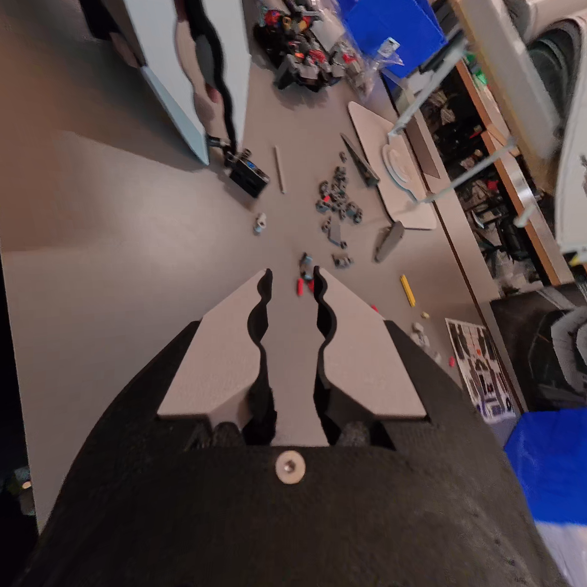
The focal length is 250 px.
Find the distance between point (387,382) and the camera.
0.071 meters
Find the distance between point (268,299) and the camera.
0.126 meters
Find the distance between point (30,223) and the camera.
0.131 meters
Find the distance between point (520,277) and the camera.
3.982 meters
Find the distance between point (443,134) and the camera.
3.517 meters
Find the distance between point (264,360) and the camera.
0.079 meters
